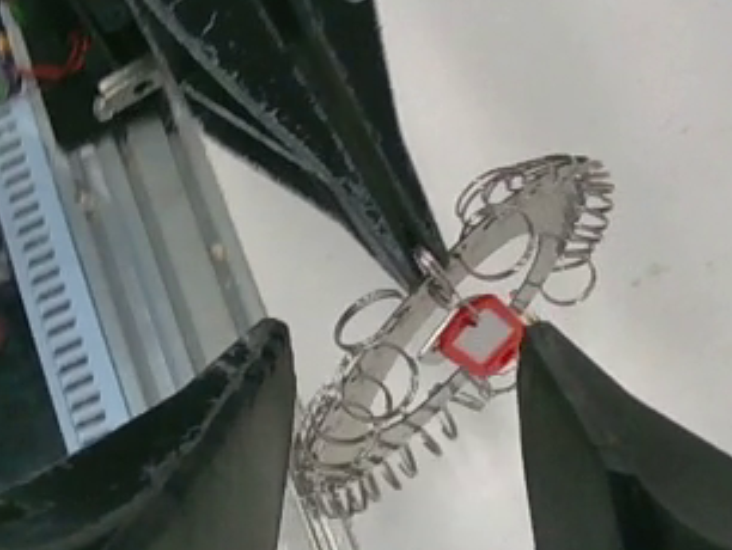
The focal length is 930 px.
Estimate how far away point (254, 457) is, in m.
0.111
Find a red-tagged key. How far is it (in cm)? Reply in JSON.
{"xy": [484, 335], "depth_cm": 24.7}
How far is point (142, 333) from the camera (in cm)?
51.7
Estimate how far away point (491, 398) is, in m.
0.485
